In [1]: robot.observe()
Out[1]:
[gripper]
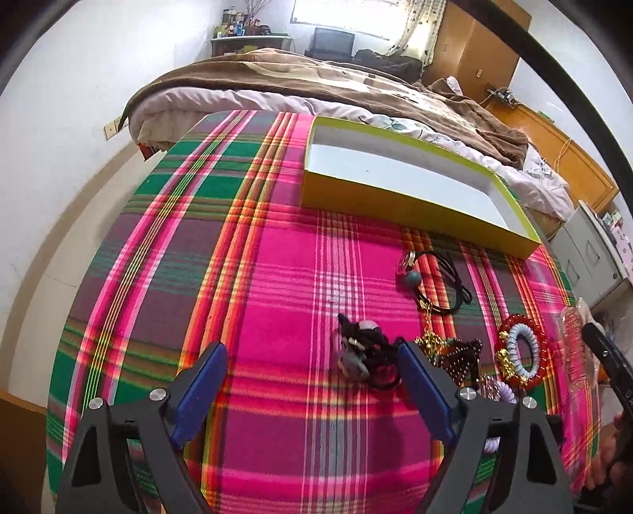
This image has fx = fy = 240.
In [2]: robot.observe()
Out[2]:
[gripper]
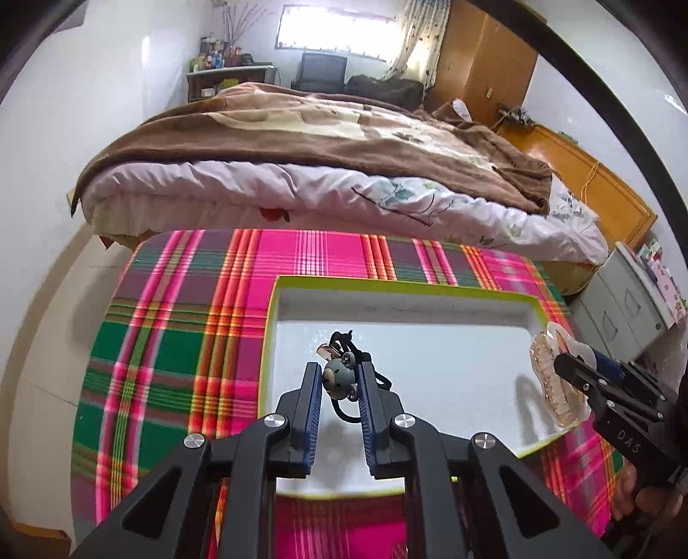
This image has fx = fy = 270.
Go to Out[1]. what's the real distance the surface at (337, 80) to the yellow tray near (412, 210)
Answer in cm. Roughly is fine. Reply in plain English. Straight-line distance, the surface at (337, 80) to the yellow tray near (412, 210): 98 cm.
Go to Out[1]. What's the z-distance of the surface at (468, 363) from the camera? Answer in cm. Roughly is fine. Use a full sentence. Looking through the camera, the surface at (468, 363) is about 12 cm away.
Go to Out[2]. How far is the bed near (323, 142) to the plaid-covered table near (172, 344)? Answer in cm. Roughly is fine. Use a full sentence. The bed near (323, 142) and the plaid-covered table near (172, 344) sit about 67 cm from each other.
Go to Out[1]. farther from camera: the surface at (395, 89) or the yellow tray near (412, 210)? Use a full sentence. Of the two, the surface at (395, 89) and the yellow tray near (412, 210), the farther is the surface at (395, 89).
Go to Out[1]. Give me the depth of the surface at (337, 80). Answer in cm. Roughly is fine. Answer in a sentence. The distance between the camera and the surface at (337, 80) comes out to 78 cm.
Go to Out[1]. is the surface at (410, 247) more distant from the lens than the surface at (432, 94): no
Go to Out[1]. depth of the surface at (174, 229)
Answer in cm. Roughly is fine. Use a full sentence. Measured from the camera, the surface at (174, 229) is 16 cm away.
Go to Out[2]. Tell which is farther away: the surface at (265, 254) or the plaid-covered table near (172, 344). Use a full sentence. Of the surface at (265, 254) and the plaid-covered table near (172, 344), the more distant from the viewpoint is the surface at (265, 254).
